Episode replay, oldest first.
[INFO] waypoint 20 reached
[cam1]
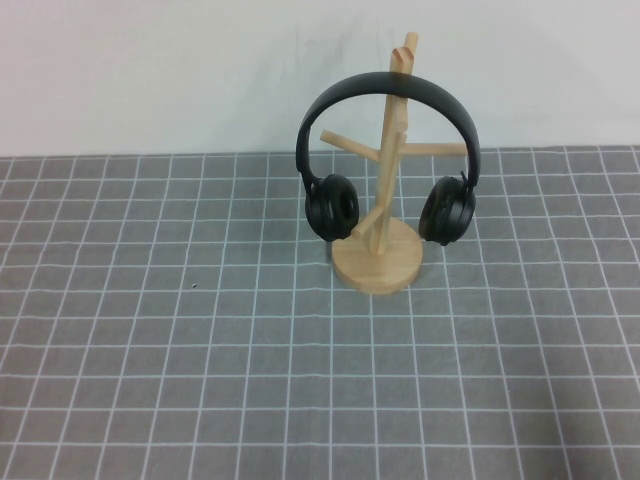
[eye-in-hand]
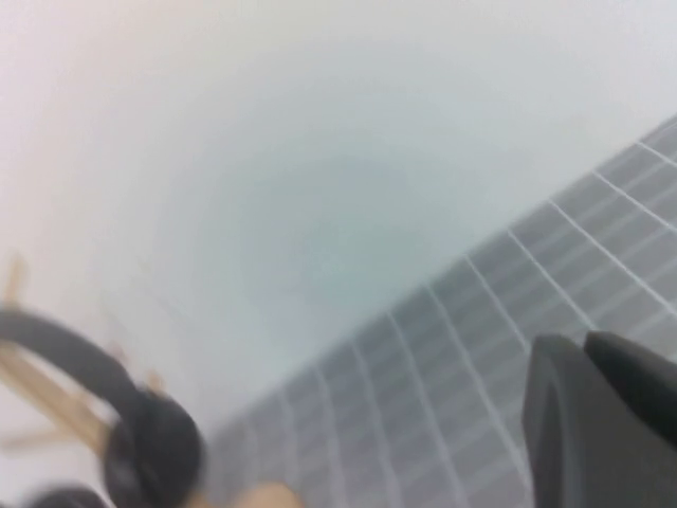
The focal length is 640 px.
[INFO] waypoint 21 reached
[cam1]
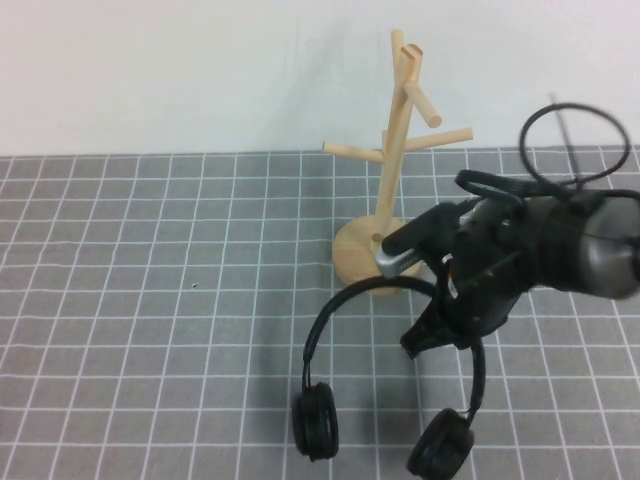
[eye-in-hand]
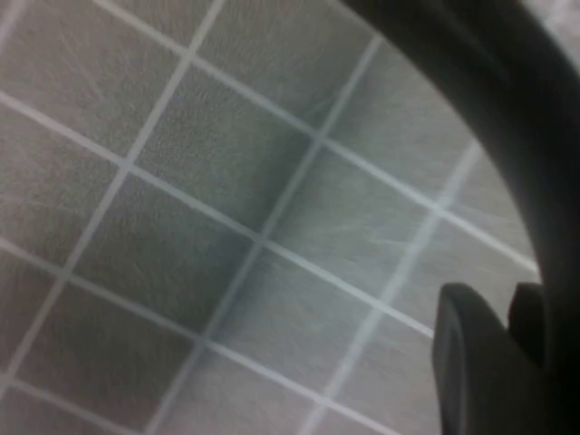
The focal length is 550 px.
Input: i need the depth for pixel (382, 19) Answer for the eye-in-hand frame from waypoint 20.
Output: That's 0.438 meters.
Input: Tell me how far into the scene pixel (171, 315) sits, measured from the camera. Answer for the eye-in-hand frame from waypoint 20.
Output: Approximately 0.520 meters.
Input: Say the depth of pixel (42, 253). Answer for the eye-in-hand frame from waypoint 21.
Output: About 0.165 meters from the camera.
